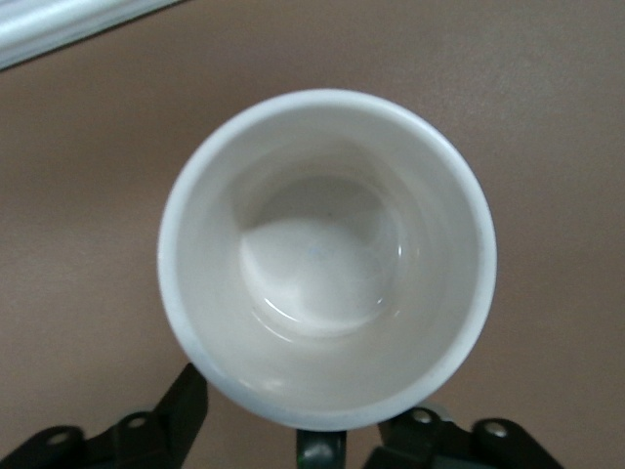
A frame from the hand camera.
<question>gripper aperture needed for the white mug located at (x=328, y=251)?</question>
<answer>96 millimeters.</answer>
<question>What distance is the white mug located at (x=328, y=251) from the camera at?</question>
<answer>176 millimeters.</answer>
